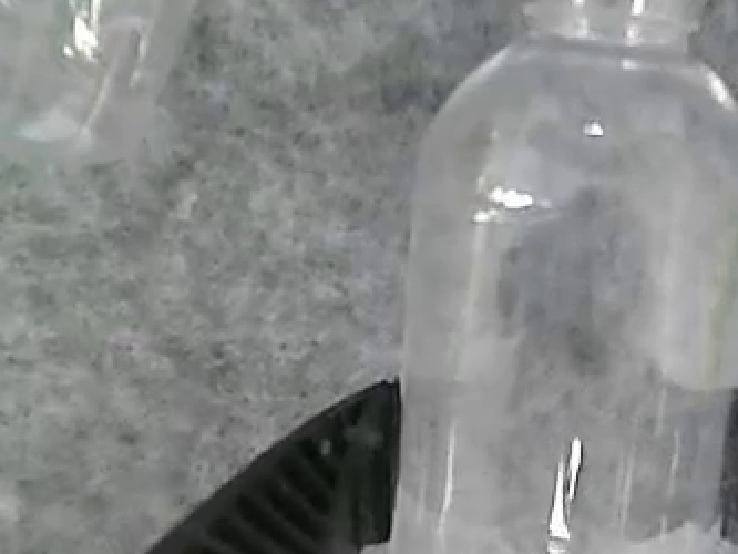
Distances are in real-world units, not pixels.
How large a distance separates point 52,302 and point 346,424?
0.05m

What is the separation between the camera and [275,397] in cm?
14.7

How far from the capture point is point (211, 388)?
0.484 ft

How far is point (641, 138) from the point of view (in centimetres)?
11.6

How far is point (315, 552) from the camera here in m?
0.10

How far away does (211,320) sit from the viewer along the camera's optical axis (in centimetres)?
14.5

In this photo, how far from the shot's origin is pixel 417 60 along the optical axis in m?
0.13

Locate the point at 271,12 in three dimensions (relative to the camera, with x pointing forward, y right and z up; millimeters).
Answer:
(133, -13, 35)

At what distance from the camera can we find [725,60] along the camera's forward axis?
0.13 meters

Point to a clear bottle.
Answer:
[577, 284]

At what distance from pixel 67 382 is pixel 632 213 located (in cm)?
8.3

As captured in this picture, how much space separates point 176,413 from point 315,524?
1.83 inches

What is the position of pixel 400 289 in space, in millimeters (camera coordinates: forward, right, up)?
(142, 4, -2)

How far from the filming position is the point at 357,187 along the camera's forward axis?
0.14 m

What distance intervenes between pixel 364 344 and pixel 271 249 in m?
0.02
